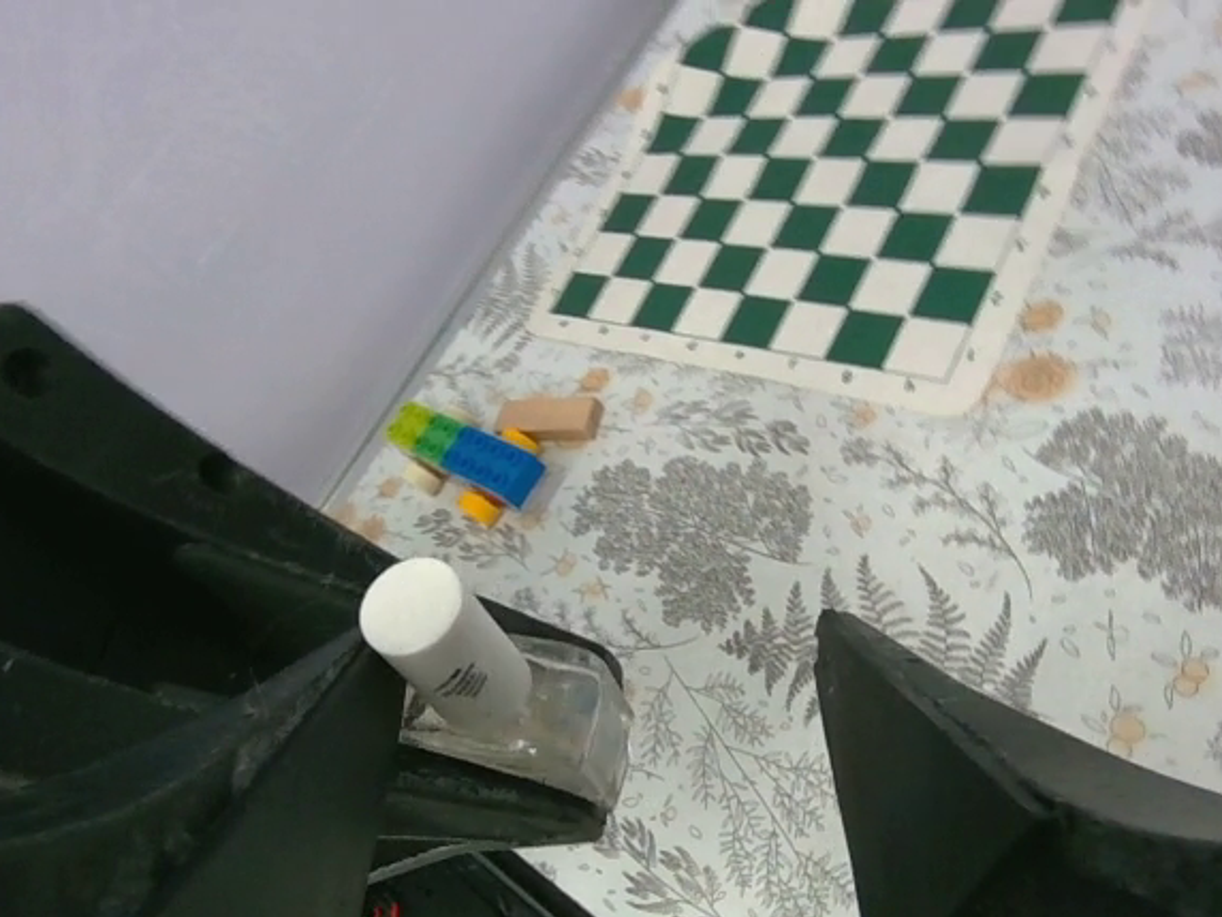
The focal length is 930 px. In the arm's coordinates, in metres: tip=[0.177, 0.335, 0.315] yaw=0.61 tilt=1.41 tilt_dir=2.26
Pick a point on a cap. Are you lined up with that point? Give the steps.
Cap: at (436, 625)
Spot straight below the gripper: (963, 886)
Offset right in the image ≈ -0.009 m
Offset up in the image ≈ -0.008 m (measured in the arm's xy plane; from this camera angle, the point appears above the landing spot)
Image right, in the arm's axes = (cos(yaw), sin(yaw)) = (cos(0.61), sin(0.61)) = (0.820, 0.573)
Image up, in the arm's axes = (-sin(yaw), cos(yaw)) = (-0.573, 0.820)
Move = offset right · image right + offset up · image up = -0.009 · (0.820, 0.573) + (-0.008) · (-0.573, 0.820) = (-0.003, -0.012) m
New position = tip + move = (0.177, 0.335) + (-0.003, -0.012) = (0.174, 0.323) m
Length of the move = √((-0.003)² + (-0.012)²) = 0.012 m
Lined up (within 0.02 m)? 0.012 < 0.02, so yes
